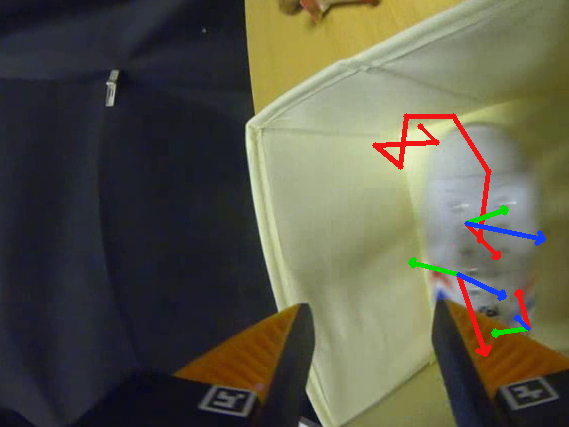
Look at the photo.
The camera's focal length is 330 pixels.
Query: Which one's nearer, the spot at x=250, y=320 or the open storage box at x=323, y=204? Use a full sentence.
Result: It looks like the open storage box at x=323, y=204 is nearer.
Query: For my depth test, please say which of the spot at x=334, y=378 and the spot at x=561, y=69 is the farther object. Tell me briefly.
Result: The more distant is the spot at x=334, y=378.
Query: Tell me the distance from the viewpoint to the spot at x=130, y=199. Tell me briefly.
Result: Looks like 758 mm.
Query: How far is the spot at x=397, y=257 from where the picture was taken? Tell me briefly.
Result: Approximately 267 mm.
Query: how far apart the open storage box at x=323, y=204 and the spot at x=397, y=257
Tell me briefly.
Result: Straight line: 92 mm.
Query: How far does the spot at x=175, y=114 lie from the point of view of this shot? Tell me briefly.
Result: It's roughly 803 mm from the lens.
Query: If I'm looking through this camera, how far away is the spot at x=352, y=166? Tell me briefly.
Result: Roughly 245 mm from the viewpoint.
